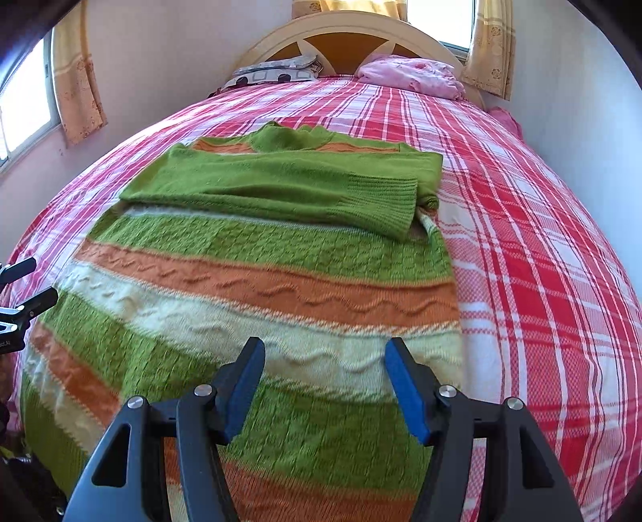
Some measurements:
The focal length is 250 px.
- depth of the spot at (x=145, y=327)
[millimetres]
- 126 millimetres
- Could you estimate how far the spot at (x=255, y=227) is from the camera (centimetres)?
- 18.9 centimetres
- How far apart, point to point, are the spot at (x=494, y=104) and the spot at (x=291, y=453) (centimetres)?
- 197.3 centimetres
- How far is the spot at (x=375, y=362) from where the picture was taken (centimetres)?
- 11.6 centimetres
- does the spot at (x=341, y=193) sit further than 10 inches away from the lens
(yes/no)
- no
